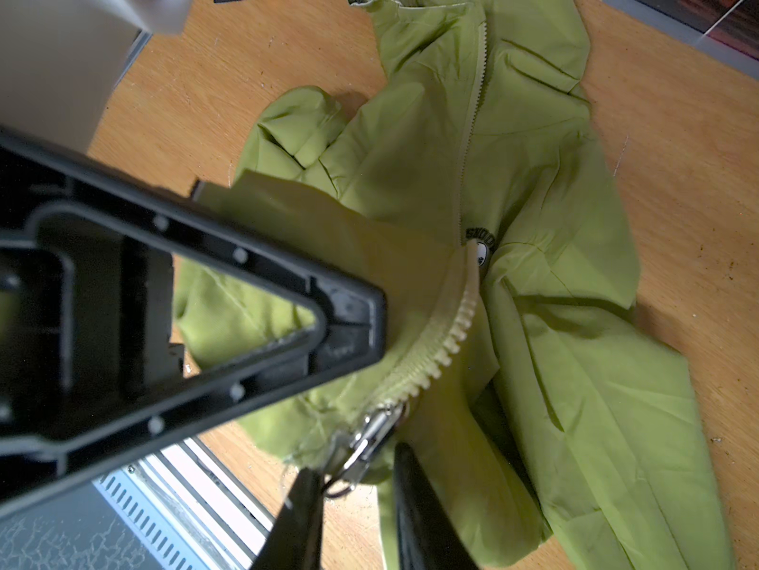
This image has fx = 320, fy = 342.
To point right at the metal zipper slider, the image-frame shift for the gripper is up.
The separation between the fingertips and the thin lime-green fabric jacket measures 316 mm.
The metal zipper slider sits 85 mm from the camera.
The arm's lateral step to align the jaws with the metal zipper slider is 8 mm right.
